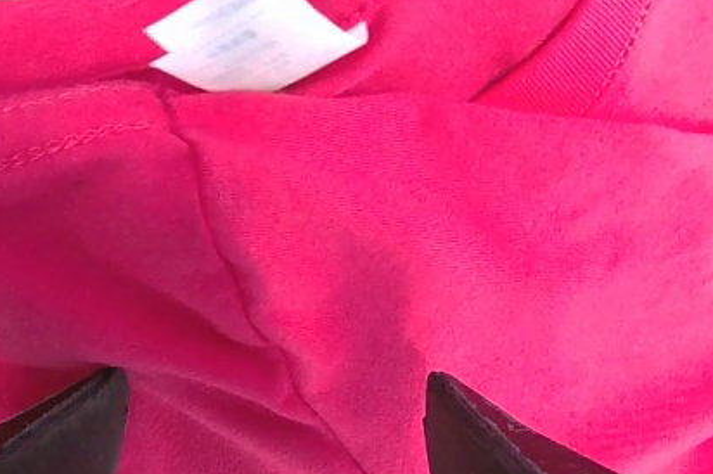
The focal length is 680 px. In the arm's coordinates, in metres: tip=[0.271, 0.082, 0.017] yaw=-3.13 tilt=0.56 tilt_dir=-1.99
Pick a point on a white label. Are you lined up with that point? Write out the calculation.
White label: at (251, 35)
Spot straight below the gripper: (267, 378)
Gap right in the picture ≈ -0.002 m
Gap up in the picture ≈ 0.071 m
Picture right, in the arm's axes = (cos(yaw), sin(yaw)) = (cos(-3.13), sin(-3.13)) = (-1.000, -0.012)
Picture up, in the arm's axes = (-sin(yaw), cos(yaw)) = (0.012, -1.000)
Move = gap right * picture right + gap up * picture up = -0.002 * (-1.000, -0.012) + 0.071 * (0.012, -1.000) = (0.003, -0.071) m
Target = tip + move = (0.271, 0.082) + (0.003, -0.071) = (0.274, 0.011) m
Length of the move = sqrt(0.003^2 + (-0.071)^2) = 0.071 m
Lined up (within 0.02 m)? 0.071 >= 0.02, so no
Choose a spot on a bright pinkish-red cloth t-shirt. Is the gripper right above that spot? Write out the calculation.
Bright pinkish-red cloth t-shirt: at (566, 194)
Spot straight below the gripper: (267, 378)
Gap right in the picture ≈ 0.071 m
Gap up in the picture ≈ 0.037 m
Picture right, in the arm's axes = (cos(yaw), sin(yaw)) = (cos(-3.13), sin(-3.13)) = (-1.000, -0.012)
Picture up, in the arm's axes = (-sin(yaw), cos(yaw)) = (0.012, -1.000)
Move = gap right * picture right + gap up * picture up = 0.071 * (-1.000, -0.012) + 0.037 * (0.012, -1.000) = (-0.071, -0.038) m
Target = tip + move = (0.271, 0.082) + (-0.071, -0.038) = (0.200, 0.044) m
Length of the move = sqrt((-0.071)^2 + (-0.038)^2) = 0.081 m
Lined up (within 0.02 m)? 0.081 >= 0.02, so no
